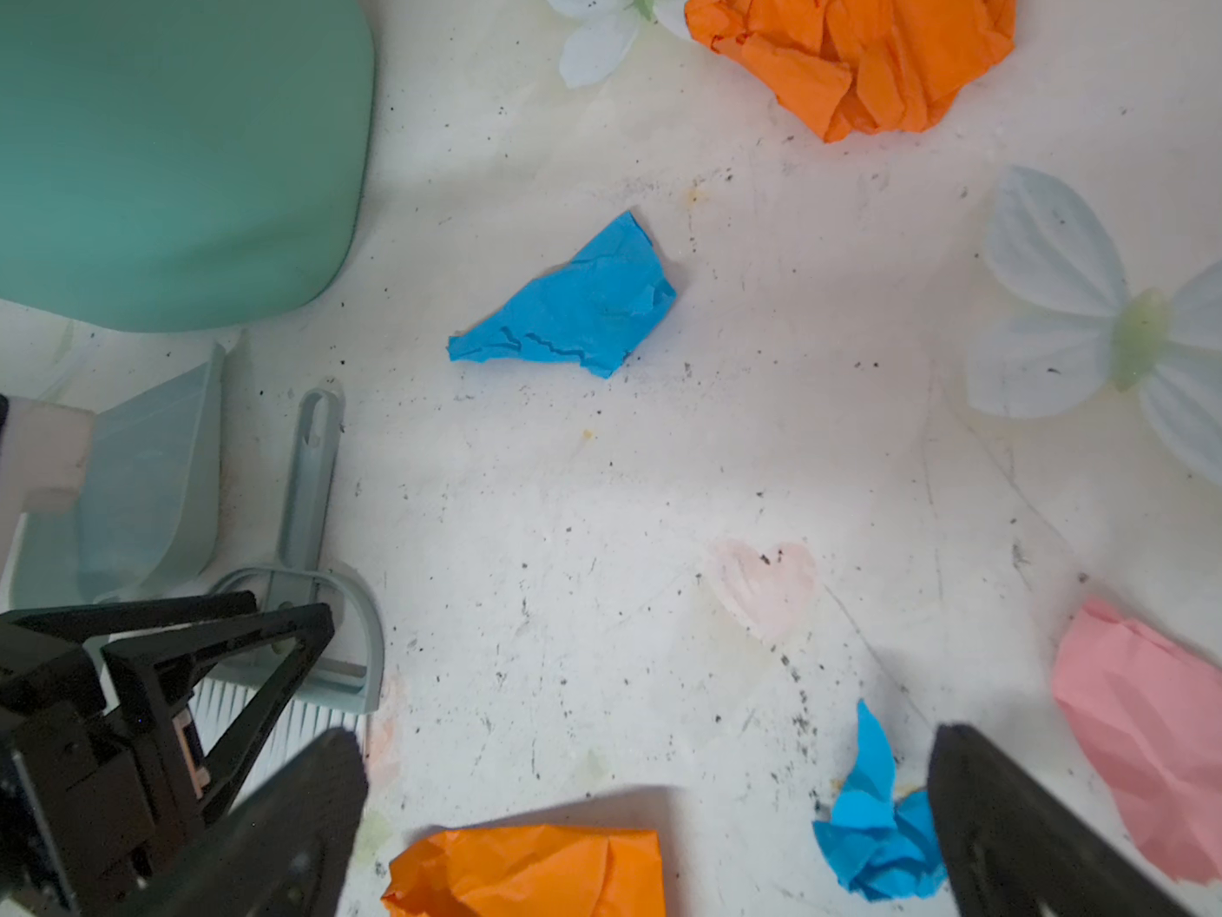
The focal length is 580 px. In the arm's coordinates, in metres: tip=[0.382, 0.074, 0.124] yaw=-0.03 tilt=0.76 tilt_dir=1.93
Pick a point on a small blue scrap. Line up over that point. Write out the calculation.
Small blue scrap: at (584, 314)
Going straight down, the gripper lands at: (752, 659)
Gap right in the picture ≈ -0.062 m
Gap up in the picture ≈ 0.122 m
Picture right, in the arm's axes = (cos(yaw), sin(yaw)) = (cos(-0.03), sin(-0.03)) = (1.000, -0.030)
Picture up, in the arm's axes = (-sin(yaw), cos(yaw)) = (0.030, 1.000)
Move = gap right × picture right + gap up × picture up = -0.062 × (1.000, -0.030) + 0.122 × (0.030, 1.000) = (-0.058, 0.124) m
New position = tip + move = (0.382, 0.074) + (-0.058, 0.124) = (0.324, 0.198) m
Distance to move = √((-0.058)² + 0.124²) = 0.137 m
Lined up to begin with (within 0.02 m)? 0.137 ≥ 0.02, so no
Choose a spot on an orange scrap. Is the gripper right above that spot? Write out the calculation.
Orange scrap: at (862, 32)
Going straight down, the gripper lands at: (752, 659)
Gap right in the picture ≈ 0.053 m
Gap up in the picture ≈ 0.211 m
Picture right, in the arm's axes = (cos(yaw), sin(yaw)) = (cos(-0.03), sin(-0.03)) = (1.000, -0.030)
Picture up, in the arm's axes = (-sin(yaw), cos(yaw)) = (0.030, 1.000)
Move = gap right × picture right + gap up × picture up = 0.053 × (1.000, -0.030) + 0.211 × (0.030, 1.000) = (0.059, 0.209) m
New position = tip + move = (0.382, 0.074) + (0.059, 0.209) = (0.441, 0.283) m
Distance to move = √(0.059² + 0.209²) = 0.217 m
Lined up (within 0.02 m)? 0.217 ≥ 0.02, so no
